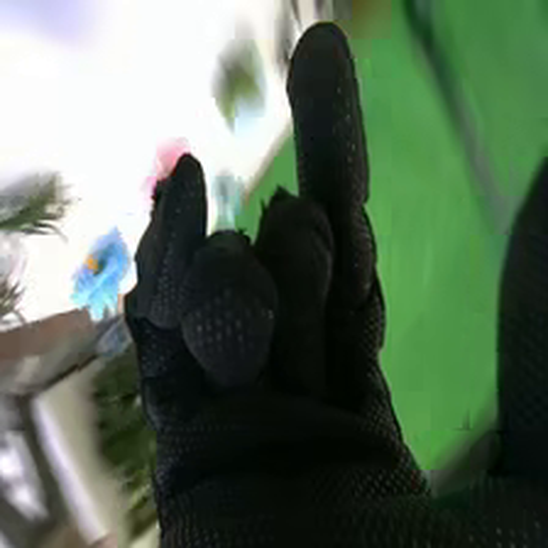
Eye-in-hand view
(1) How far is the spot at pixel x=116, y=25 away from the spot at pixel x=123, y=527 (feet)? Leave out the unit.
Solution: 9.3
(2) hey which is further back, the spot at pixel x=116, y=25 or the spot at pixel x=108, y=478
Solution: spot at pixel x=108, y=478
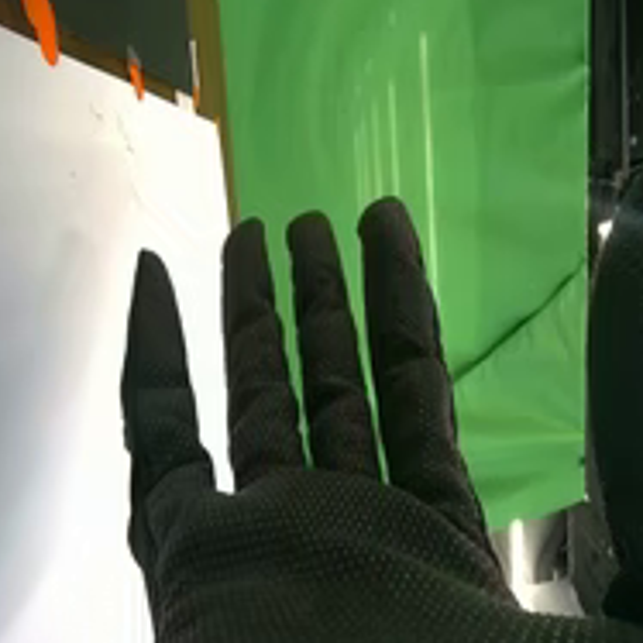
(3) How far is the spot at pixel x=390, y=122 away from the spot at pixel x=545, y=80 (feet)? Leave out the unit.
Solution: 1.7
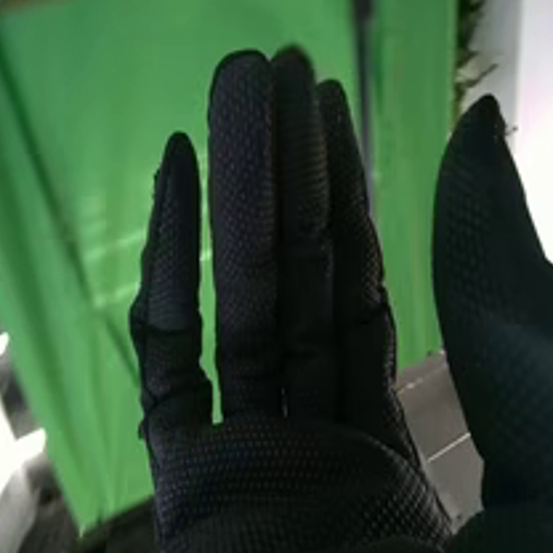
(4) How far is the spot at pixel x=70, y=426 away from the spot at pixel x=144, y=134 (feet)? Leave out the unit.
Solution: 2.5
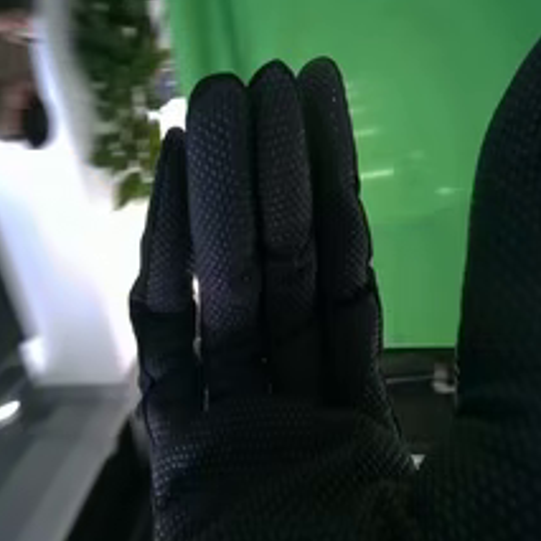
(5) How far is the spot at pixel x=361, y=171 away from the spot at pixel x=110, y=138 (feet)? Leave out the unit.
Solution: 7.3
